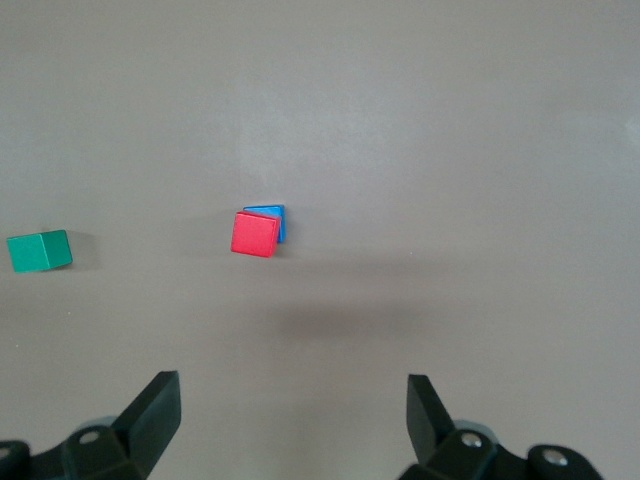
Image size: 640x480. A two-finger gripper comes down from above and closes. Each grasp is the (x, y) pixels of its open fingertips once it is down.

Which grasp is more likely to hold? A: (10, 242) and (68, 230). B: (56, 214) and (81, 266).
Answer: A

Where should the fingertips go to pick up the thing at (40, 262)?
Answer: [[32, 224], [55, 275]]

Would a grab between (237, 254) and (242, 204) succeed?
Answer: Yes

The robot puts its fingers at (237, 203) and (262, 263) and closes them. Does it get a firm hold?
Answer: Yes

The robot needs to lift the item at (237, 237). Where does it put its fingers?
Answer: [[229, 227], [287, 237]]

